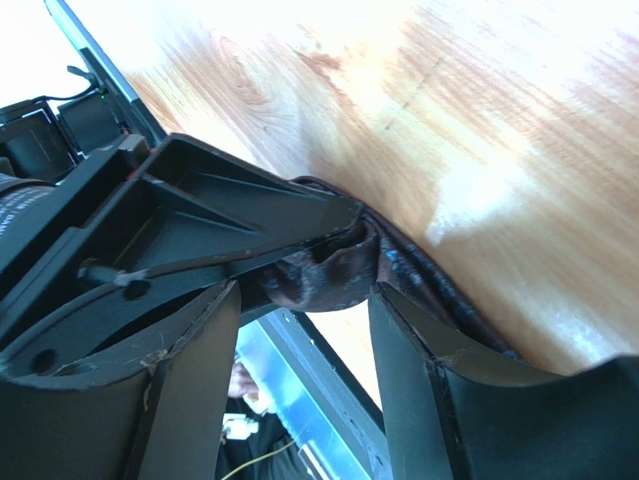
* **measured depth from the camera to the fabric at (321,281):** 0.15 m
